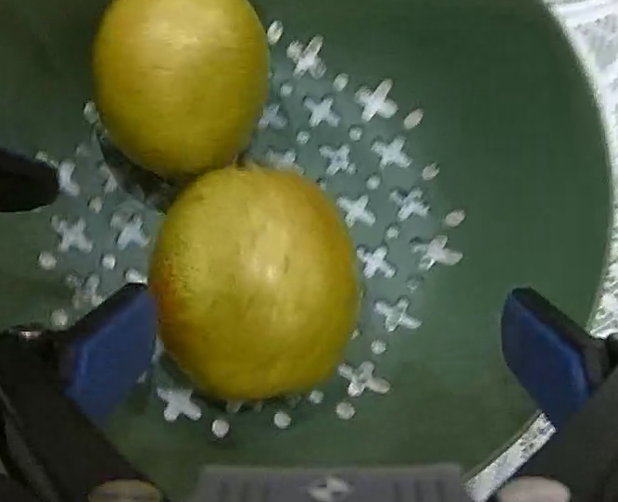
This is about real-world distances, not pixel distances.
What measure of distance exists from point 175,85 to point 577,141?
119 mm

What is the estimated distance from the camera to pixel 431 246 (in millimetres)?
252

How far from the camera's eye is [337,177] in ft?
0.842

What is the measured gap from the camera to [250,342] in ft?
0.536

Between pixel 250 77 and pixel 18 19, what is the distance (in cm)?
7.5

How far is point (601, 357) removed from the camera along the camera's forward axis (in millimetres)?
102

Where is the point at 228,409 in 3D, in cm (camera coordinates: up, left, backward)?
(-5.3, 2.6, -22.4)

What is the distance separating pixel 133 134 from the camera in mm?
201

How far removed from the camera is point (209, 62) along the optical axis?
0.194 metres

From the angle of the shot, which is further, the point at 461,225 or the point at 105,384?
the point at 461,225

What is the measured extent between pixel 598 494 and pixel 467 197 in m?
0.189

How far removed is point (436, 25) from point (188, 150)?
93 mm

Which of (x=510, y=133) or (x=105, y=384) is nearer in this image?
(x=105, y=384)

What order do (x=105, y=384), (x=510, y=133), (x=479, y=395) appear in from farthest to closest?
(x=510, y=133) → (x=479, y=395) → (x=105, y=384)

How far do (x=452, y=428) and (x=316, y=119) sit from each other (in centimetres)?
13.0

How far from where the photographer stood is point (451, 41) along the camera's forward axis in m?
0.222

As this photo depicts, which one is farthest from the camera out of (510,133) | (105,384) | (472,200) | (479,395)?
(472,200)

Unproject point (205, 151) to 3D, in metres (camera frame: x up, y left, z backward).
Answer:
(0.029, 0.031, -0.205)

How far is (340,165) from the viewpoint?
0.258 metres

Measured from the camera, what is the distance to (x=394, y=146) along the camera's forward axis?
0.261 meters

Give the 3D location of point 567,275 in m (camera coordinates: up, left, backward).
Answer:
(-0.008, -0.072, -0.186)

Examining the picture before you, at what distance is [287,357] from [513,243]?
0.090 meters
